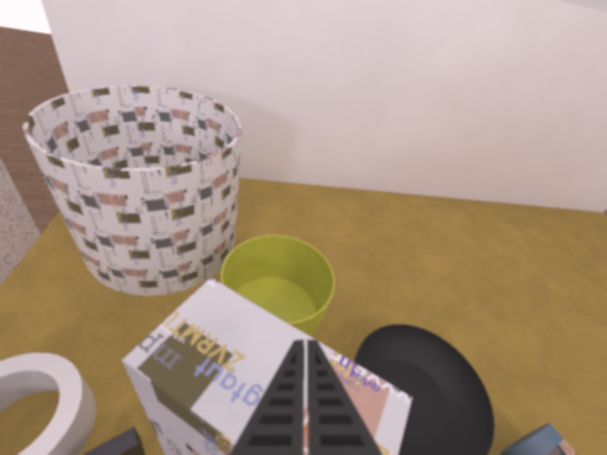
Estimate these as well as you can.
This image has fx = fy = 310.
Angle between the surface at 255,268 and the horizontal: 85°
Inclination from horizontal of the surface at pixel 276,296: 0°
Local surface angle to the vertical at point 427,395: 90°
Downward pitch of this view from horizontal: 40°
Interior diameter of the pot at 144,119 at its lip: 0.22 m
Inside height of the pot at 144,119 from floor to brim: 0.20 m
